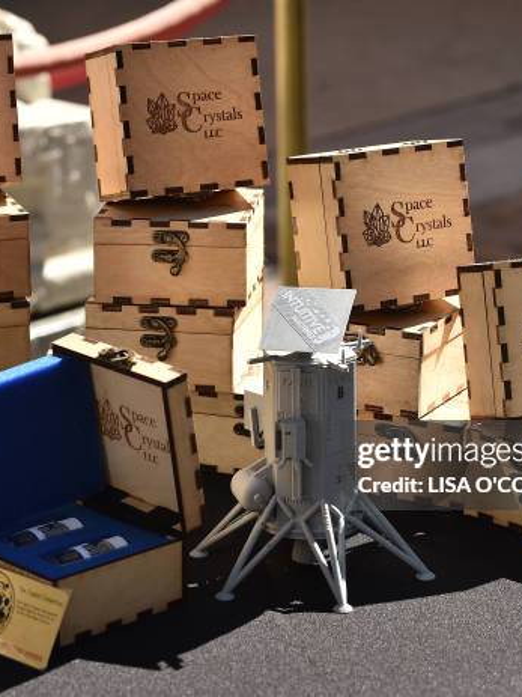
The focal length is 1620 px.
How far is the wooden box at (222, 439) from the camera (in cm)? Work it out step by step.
Edge pixels: (228, 395), (228, 474)
Actual span: about 24.9 cm
Span in pixels = 474 - 395 = 79 px
Distance from the camera = focal length * actual span / span in pixels = 1620 * 24.9 / 79 = 510.6 cm
